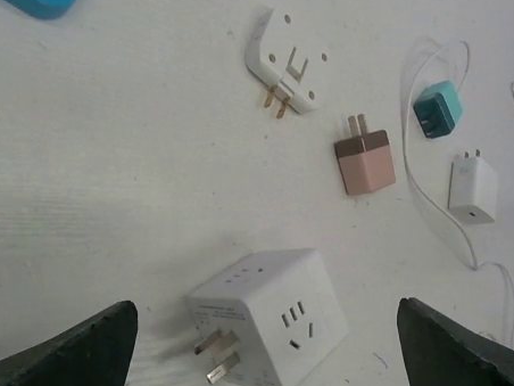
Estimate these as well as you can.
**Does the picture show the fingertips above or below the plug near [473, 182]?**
Below.

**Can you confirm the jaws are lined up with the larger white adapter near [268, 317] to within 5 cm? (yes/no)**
No.

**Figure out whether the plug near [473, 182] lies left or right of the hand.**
right

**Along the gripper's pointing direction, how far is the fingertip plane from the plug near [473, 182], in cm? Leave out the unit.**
26.0

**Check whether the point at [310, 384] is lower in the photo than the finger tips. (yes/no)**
Yes.

